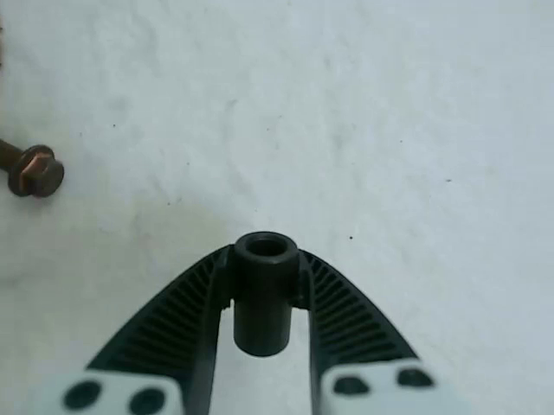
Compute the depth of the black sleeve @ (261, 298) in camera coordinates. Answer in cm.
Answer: 11.8 centimeters
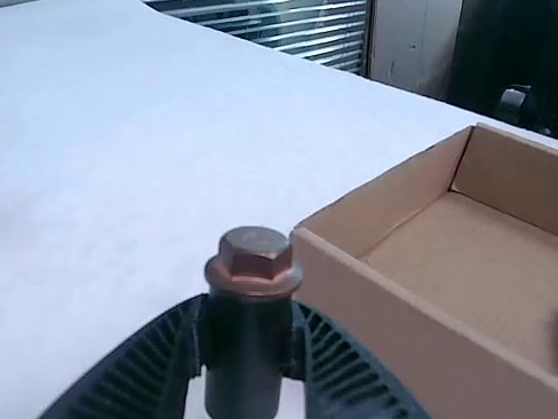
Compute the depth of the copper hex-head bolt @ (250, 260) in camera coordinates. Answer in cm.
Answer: 10.9 centimeters
